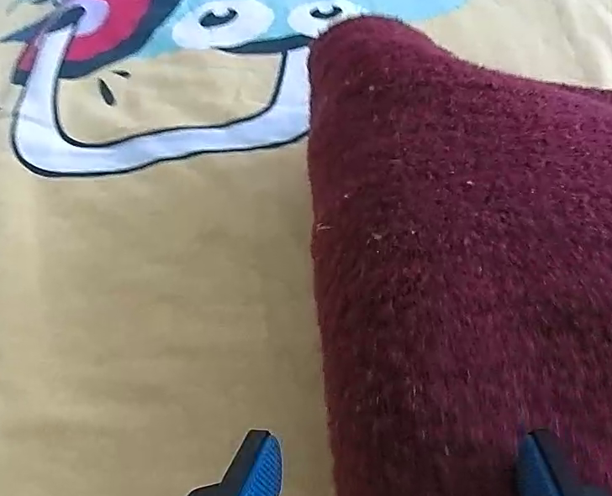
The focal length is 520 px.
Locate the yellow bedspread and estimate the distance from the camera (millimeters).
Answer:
(12, 328), 224 millimeters

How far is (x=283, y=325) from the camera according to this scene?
0.212 meters

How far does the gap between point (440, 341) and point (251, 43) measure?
313 mm

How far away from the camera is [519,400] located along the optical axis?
118mm

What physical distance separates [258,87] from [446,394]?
26.6 centimetres

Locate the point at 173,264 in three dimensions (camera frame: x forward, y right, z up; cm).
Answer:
(23.7, -6.2, -0.7)

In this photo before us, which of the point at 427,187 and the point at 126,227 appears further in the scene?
the point at 126,227

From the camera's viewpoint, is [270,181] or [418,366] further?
[270,181]

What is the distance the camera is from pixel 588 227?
5.78 inches

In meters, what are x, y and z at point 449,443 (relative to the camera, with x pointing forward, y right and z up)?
(0.114, 0.034, -0.047)

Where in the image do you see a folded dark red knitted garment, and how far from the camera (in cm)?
[574, 278], 13.6 cm

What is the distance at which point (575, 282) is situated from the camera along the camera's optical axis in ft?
0.444

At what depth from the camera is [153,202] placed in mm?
265

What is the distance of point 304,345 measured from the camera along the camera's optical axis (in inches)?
8.10

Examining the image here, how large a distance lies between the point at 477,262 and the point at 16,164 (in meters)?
0.316

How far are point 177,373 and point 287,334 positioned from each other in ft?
0.159

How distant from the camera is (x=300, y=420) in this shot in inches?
7.32

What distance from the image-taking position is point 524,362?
124 mm
